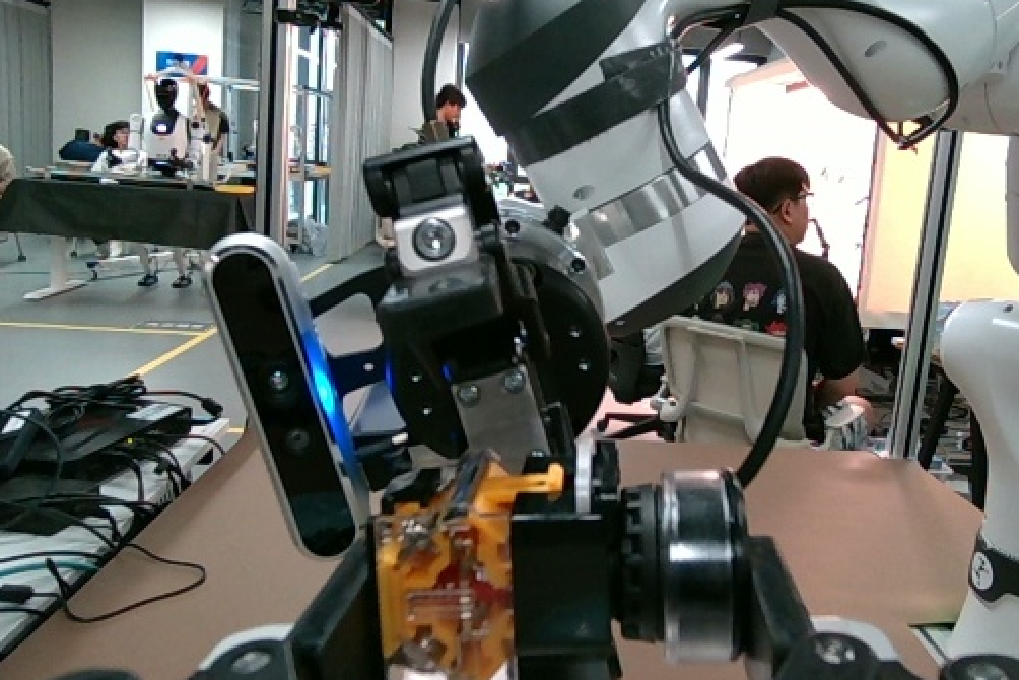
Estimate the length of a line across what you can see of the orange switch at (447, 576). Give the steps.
Physical span ≈ 4.0 cm
Endpoints: (420, 671), (484, 453)
Span in pixels = sqrt((484 - 420)^2 + (671 - 453)^2) = 227 px
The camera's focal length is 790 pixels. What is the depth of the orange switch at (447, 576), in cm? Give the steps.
Depth = focal length * physical span / span in pixels = 790 * 4.0 / 227 = 13.9 cm
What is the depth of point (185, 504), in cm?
105.8
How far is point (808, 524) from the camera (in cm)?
118.2
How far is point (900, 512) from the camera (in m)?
1.254
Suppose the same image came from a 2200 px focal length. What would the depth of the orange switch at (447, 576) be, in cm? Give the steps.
Depth = focal length * physical span / span in pixels = 2200 * 4.0 / 227 = 38.8 cm
